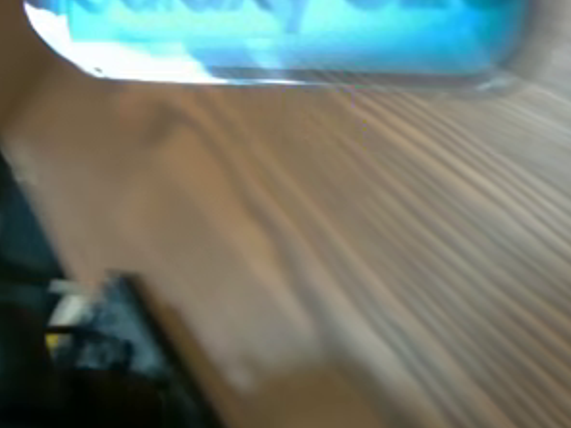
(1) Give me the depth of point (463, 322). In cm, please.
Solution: 29.8 cm
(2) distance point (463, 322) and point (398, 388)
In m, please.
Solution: 0.049 m
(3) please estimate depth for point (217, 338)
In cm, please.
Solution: 42.4 cm
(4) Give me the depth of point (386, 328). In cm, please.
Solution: 33.0 cm
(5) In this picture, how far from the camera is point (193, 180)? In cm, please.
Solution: 49.9 cm
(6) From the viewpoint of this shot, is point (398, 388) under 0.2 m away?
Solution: nope
